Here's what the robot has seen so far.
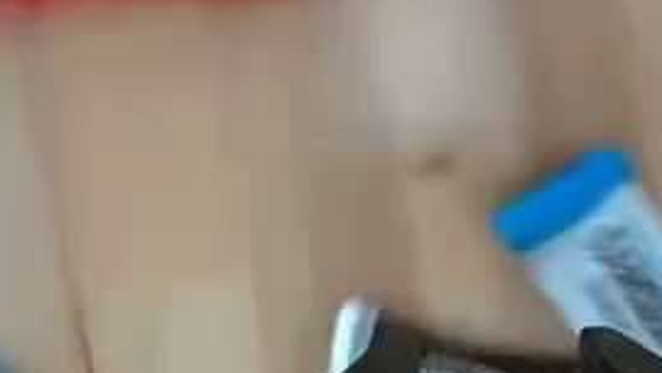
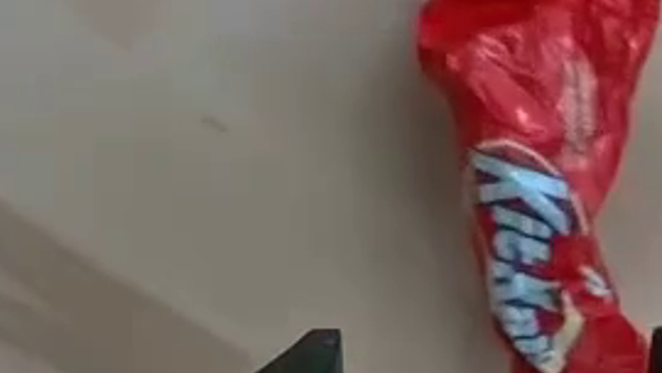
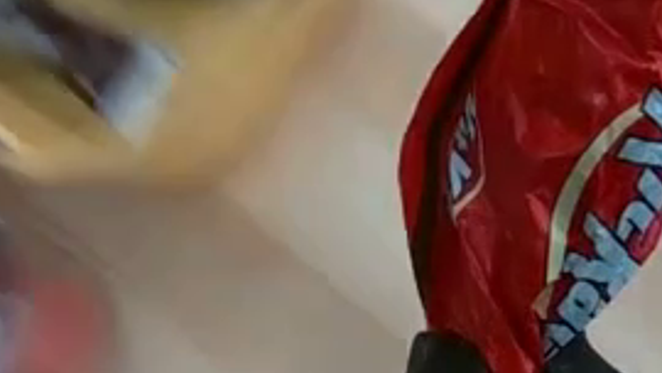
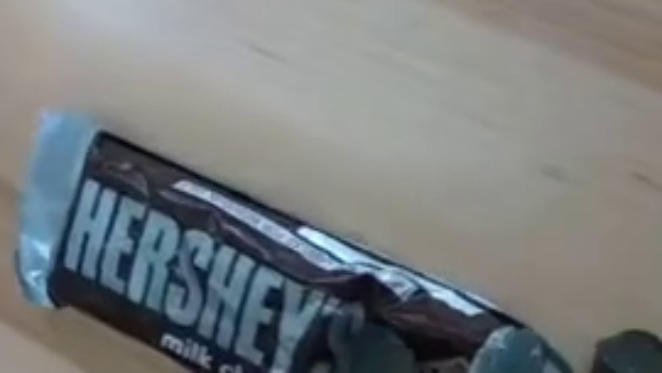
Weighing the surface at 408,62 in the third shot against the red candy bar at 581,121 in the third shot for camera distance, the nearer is the red candy bar at 581,121 in the third shot.
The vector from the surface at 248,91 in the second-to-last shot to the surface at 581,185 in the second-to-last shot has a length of 18.1 centimeters.
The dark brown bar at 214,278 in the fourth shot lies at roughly 10.2 centimeters from the camera.
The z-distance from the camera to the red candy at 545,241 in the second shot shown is 10.5 centimeters.
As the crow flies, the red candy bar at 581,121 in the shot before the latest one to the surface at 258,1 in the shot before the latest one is 18.1 centimeters.
